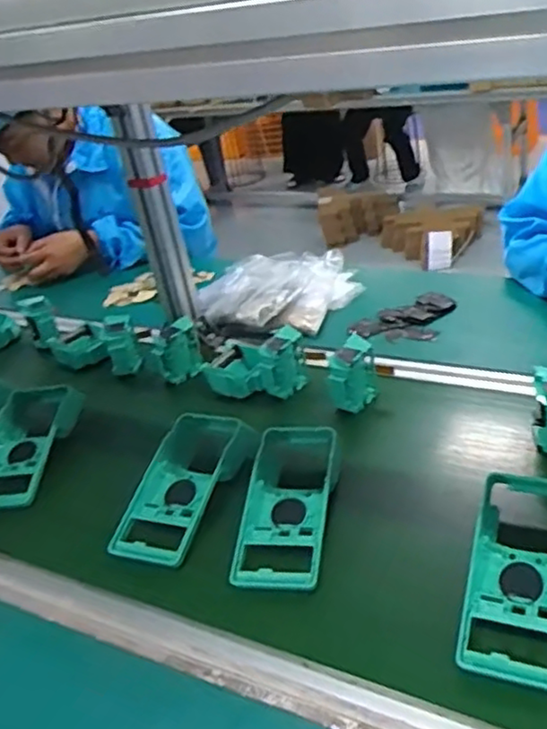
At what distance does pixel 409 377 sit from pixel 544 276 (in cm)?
31.7

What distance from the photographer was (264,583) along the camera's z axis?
24.08 inches

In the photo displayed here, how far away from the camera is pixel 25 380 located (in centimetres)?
119.9

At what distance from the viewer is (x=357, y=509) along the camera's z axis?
0.691 meters

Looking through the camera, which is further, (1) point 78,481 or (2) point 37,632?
(1) point 78,481

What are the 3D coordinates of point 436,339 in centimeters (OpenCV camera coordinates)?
(24.4, -4.0, 94.1)

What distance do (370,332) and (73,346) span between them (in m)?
0.474

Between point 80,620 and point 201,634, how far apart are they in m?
0.116

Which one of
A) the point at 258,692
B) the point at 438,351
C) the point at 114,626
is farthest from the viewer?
the point at 438,351

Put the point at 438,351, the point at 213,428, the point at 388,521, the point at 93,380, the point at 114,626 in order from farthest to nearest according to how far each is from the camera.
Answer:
the point at 93,380, the point at 438,351, the point at 213,428, the point at 388,521, the point at 114,626

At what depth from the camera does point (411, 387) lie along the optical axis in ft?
2.713

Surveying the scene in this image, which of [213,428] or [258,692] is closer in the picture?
[258,692]

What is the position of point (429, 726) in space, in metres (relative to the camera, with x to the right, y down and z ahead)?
(0.111, 0.249, 0.469)

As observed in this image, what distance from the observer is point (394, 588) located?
2.076 feet

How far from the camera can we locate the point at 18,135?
4.353 ft

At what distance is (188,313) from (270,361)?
227mm

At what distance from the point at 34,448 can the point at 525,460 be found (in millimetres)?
580

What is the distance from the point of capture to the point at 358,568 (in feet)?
2.130

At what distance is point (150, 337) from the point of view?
1033 millimetres

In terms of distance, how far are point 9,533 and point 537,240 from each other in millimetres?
853

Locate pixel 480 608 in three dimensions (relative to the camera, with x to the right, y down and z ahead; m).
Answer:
(0.168, 0.192, 0.525)

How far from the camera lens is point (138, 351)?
3.380ft

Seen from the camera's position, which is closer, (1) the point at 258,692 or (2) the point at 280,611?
(1) the point at 258,692
